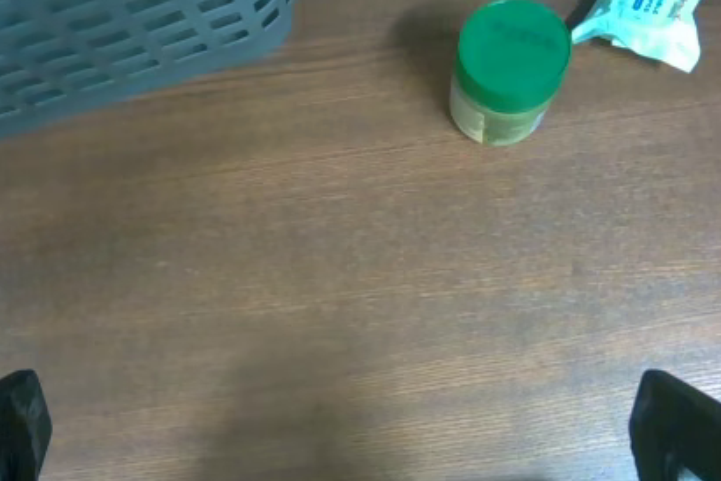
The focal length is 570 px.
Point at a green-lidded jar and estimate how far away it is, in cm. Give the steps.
Location: (513, 51)
Endpoints: (483, 143), (530, 0)
Size in the image = sqrt((530 - 483)^2 + (143 - 0)^2) = 151 px
Actual size ≈ 9.8 cm
Depth = focal length * actual size / size in the image = 570 * 9.8 / 151 = 37.0 cm
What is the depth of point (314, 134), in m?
0.427
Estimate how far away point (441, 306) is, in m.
0.381
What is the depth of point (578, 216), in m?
0.387
